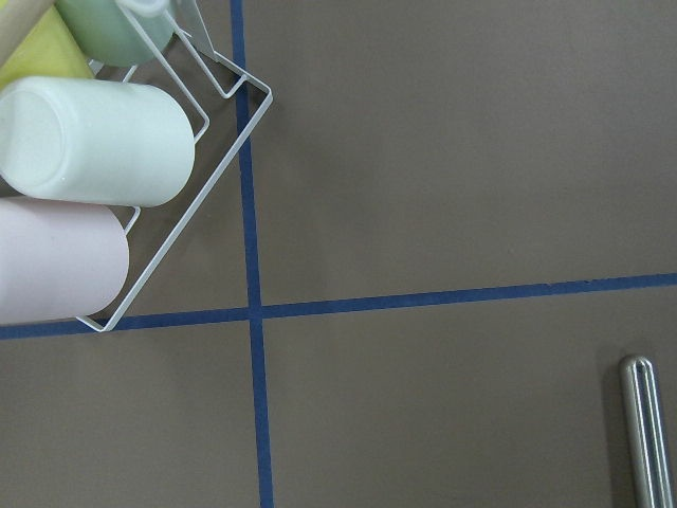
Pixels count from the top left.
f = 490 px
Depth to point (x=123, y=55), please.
12.1 inches.
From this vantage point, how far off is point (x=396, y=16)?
16.1 inches.
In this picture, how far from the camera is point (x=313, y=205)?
15.4 inches.
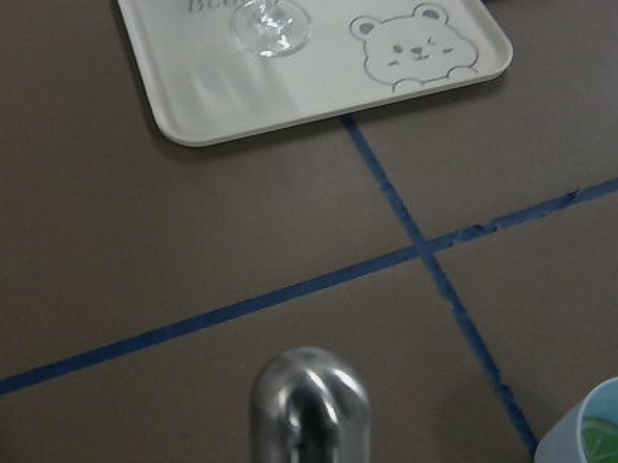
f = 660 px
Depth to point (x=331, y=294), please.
18.0 inches.
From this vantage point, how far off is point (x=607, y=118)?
21.9 inches.
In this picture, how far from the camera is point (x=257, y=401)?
5.4 inches.
